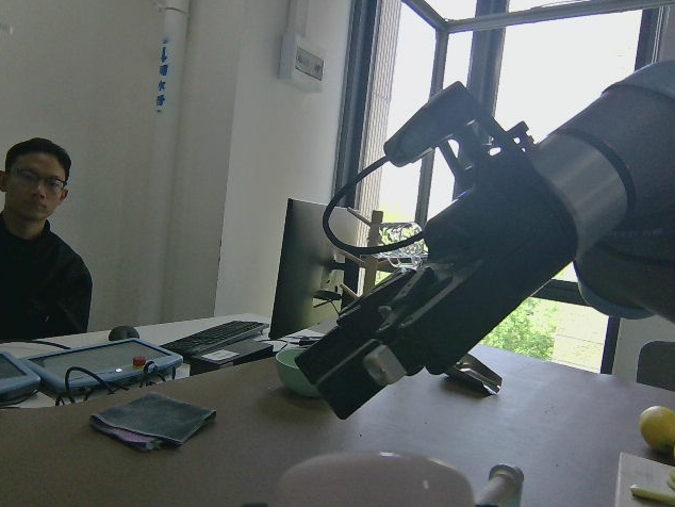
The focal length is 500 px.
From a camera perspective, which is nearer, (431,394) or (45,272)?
(431,394)

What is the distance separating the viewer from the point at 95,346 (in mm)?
1240

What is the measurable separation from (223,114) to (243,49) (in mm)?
324

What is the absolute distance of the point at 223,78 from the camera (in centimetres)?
240.5

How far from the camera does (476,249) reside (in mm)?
286

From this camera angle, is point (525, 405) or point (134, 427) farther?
point (525, 405)

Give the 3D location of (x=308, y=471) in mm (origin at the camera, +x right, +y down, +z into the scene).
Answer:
(-11, 80, 180)

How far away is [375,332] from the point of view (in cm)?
29.8

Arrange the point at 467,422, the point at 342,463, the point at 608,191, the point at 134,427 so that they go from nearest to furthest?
the point at 342,463
the point at 608,191
the point at 134,427
the point at 467,422

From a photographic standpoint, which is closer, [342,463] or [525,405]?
[342,463]

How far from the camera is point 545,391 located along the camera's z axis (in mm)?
1042

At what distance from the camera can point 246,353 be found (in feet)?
3.941

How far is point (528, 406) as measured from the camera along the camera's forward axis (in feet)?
3.074

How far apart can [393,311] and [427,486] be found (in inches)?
5.04

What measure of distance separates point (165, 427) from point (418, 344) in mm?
510

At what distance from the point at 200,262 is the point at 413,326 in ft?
7.616

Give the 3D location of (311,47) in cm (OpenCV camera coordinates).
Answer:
(-14.4, -113.5, 273.4)

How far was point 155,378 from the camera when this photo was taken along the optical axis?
1122 mm

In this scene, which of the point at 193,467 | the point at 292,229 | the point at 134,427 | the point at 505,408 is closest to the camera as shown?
the point at 193,467

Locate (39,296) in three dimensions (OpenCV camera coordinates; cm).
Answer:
(-93.4, 13.6, 155.1)

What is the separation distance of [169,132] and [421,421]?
215.6 cm

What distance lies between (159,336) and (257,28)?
65.59 inches

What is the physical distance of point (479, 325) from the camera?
0.901 feet
